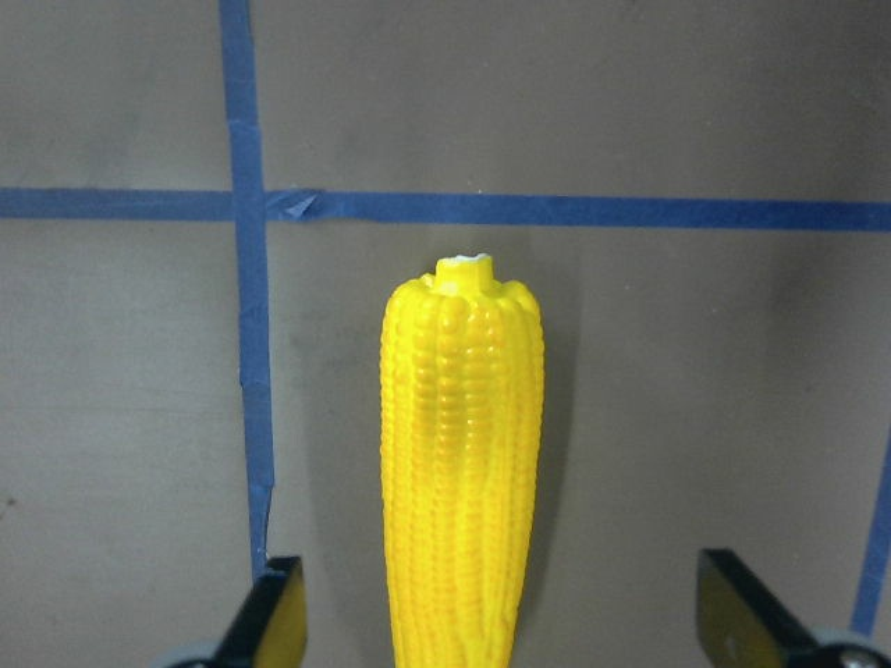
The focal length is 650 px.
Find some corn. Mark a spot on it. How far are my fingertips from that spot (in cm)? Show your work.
Where the fingertips would meet: at (496, 569), depth ≈ 16.0 cm
Corn: at (462, 347), depth ≈ 18.2 cm
Forward = object depth - fingertip depth = 18.2 - 16.0 = 2.2 cm
Right of the fingertips ≈ -0.8 cm
Down from the fingertips ≈ -5.5 cm
Total distance = √(forward² + right² + down²) = √(2.2² + (-0.8)² + (-5.5)²) = 6.0 cm
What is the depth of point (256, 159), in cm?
20.8
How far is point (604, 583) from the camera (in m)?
0.252
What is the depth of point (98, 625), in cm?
25.1
